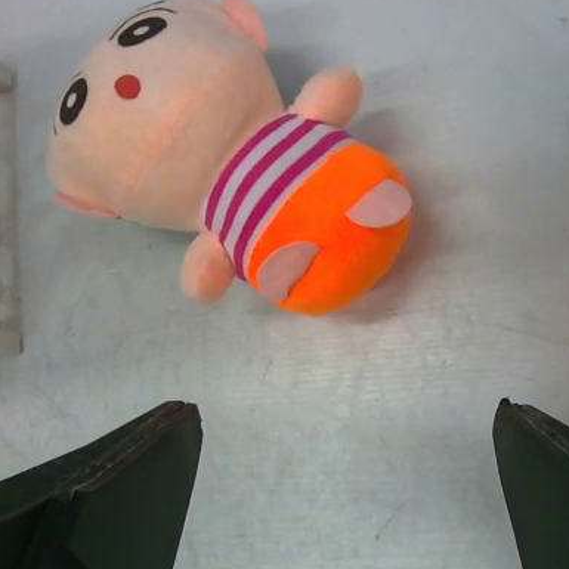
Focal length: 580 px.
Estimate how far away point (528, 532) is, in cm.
12.5
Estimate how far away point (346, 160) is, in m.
0.24
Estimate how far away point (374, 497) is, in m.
0.29
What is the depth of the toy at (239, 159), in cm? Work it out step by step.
Actual size ≈ 16.0 cm
Edges: (92, 52), (388, 268)
Apparent size = √((388 − 92)² + (268 − 52)²) = 366 px
Depth = focal length × actual size / apparent size = 580 × 16.0 / 366 = 25.4 cm
